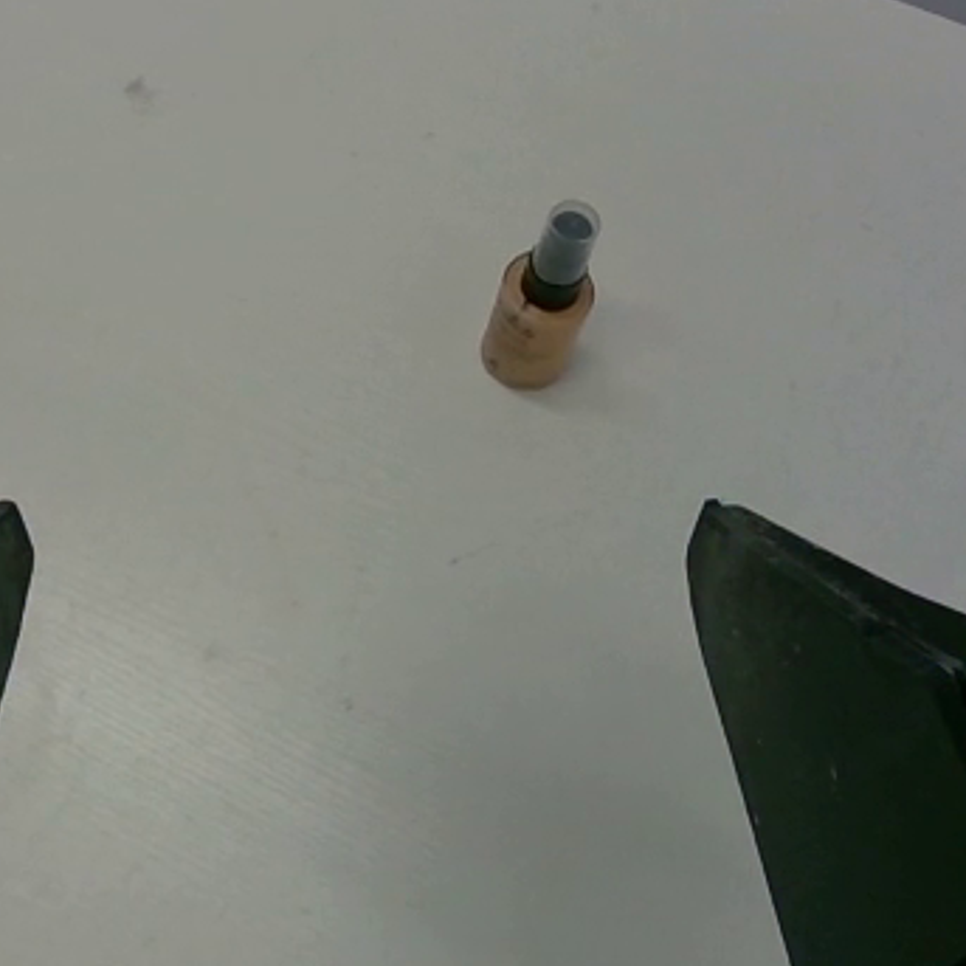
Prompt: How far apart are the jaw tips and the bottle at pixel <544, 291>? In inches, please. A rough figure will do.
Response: 11 inches

